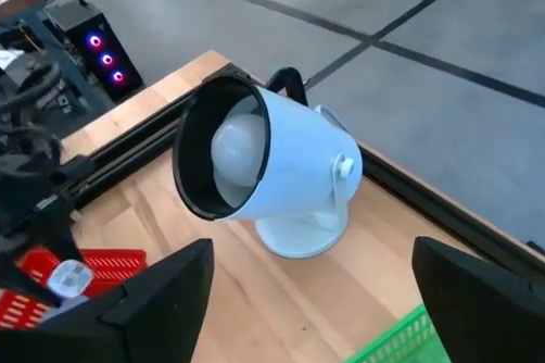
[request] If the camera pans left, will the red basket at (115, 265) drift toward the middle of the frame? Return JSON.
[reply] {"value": "yes"}
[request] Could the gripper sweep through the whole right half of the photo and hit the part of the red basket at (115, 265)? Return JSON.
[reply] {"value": "no"}
